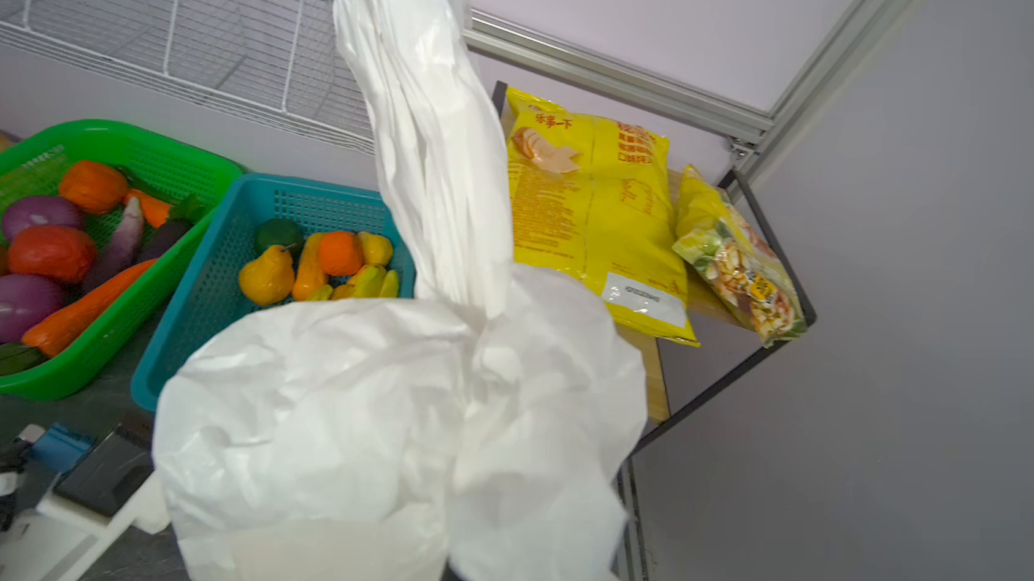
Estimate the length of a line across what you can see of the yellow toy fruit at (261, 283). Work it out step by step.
Actual span ≈ 7.4 cm
Opposite edges: (245, 295), (291, 262)
Apparent span = √((291 - 245)² + (295 - 262)²) = 57 px
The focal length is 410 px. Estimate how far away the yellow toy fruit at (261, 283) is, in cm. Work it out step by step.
Depth = focal length · actual span / apparent span = 410 · 7.4 / 57 = 53.2 cm
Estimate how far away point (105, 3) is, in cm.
49.7
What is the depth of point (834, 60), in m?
0.465
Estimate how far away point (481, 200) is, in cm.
9.8
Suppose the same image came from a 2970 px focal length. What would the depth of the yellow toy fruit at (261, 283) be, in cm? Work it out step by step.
Depth = focal length · actual span / apparent span = 2970 · 7.4 / 57 = 385.6 cm
